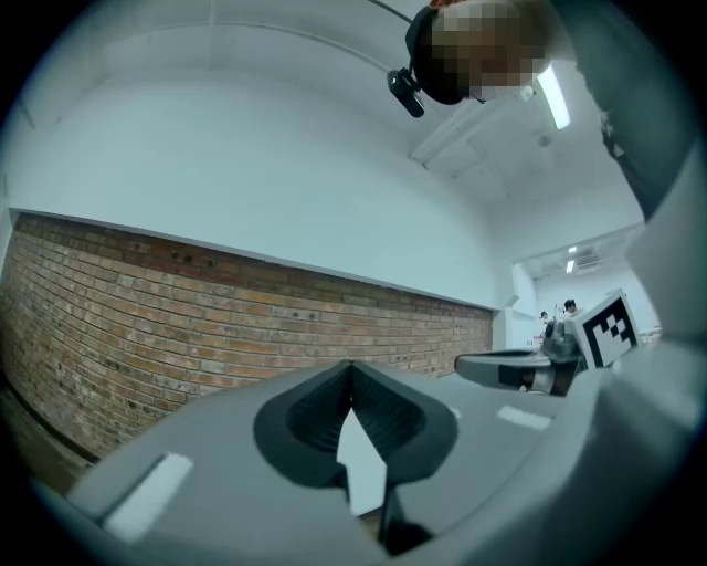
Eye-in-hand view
the spot at (456, 198) z distance from camera:
169.1 centimetres
the spot at (383, 263) range from camera:
91.1 centimetres
the spot at (389, 156) distance from lens:
117.3 centimetres
3D dist the spot at (242, 213) to the spot at (383, 263):
73.7 centimetres
d_depth(the spot at (473, 337), the spot at (333, 409)):
148.2 centimetres
Distance (the spot at (333, 409), the spot at (456, 198)):
234.7 centimetres
